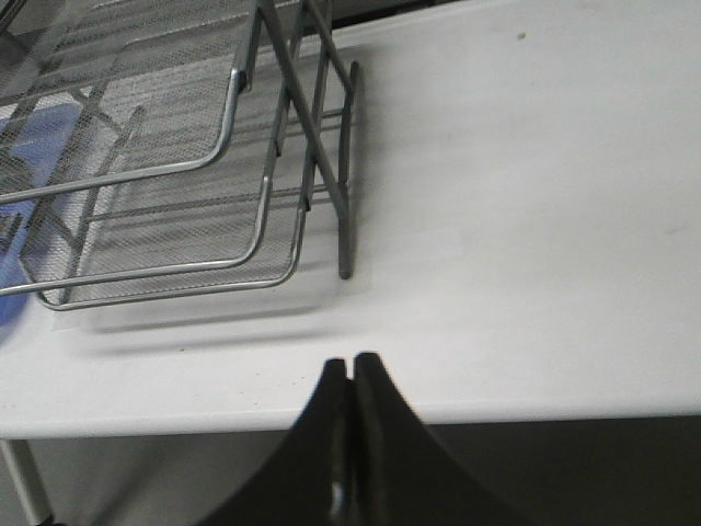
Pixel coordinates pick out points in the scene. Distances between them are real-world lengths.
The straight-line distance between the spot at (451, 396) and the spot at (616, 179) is 21.7 centimetres.
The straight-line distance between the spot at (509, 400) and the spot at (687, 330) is 12.0 centimetres.
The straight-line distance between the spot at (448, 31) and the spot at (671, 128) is 26.2 centimetres.
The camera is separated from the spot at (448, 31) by 59.9 centimetres.
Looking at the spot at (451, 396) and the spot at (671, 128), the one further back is the spot at (671, 128).
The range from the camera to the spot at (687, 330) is 34.8 centimetres.
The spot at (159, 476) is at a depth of 130.2 centimetres.
